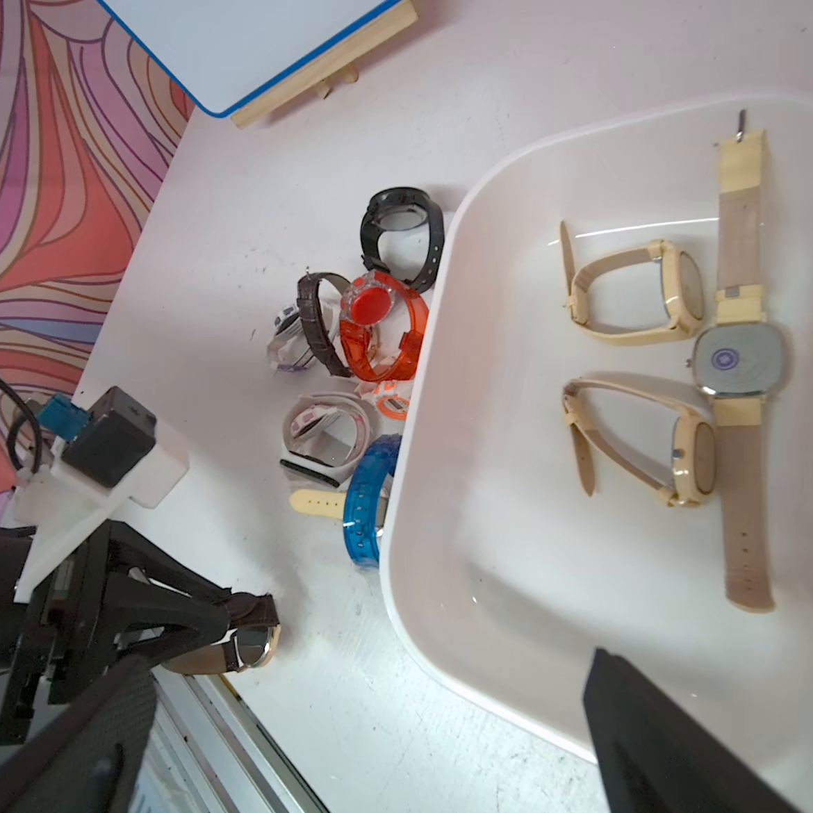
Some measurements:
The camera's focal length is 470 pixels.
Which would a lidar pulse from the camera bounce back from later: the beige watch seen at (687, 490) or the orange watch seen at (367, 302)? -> The orange watch
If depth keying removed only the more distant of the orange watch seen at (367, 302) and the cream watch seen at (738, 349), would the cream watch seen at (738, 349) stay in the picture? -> Yes
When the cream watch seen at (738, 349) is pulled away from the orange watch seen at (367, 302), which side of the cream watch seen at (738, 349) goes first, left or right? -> Right
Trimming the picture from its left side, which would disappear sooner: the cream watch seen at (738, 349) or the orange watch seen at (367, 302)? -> The orange watch
